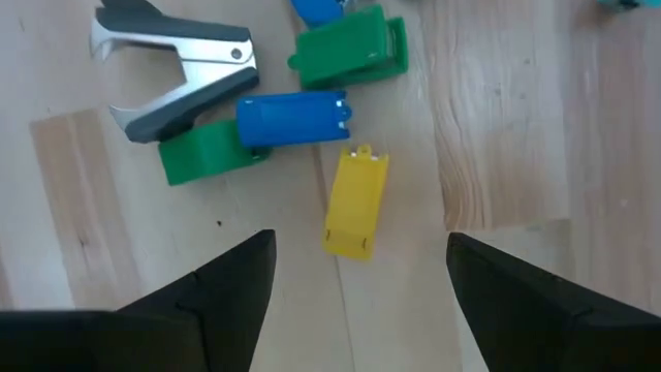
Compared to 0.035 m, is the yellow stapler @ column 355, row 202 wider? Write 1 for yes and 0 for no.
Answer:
0
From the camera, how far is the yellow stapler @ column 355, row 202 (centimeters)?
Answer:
The camera is 11.4 cm from the yellow stapler @ column 355, row 202.
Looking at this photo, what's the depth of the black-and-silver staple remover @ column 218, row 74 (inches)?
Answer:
Approximately 4.8 in.
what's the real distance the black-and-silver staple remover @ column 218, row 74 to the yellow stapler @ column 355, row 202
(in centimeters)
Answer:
6.8 cm
